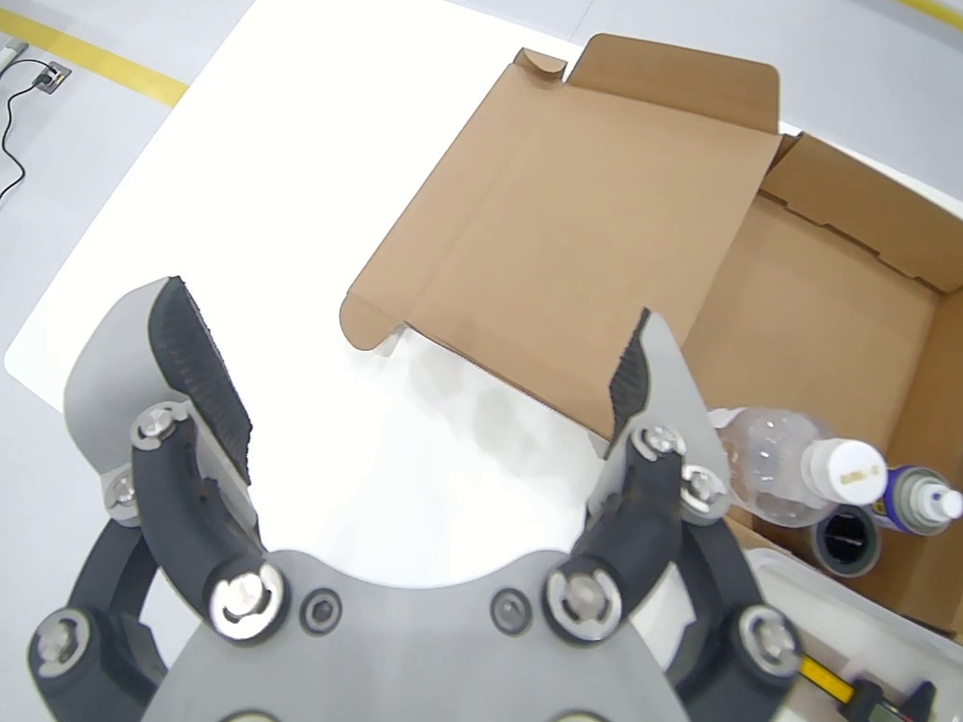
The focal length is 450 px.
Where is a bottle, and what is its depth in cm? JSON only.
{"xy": [792, 472], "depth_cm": 22.3}
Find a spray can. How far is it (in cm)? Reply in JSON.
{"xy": [908, 499], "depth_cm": 26.5}
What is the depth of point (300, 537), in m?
0.382
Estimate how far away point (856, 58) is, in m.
1.375
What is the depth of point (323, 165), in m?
0.474
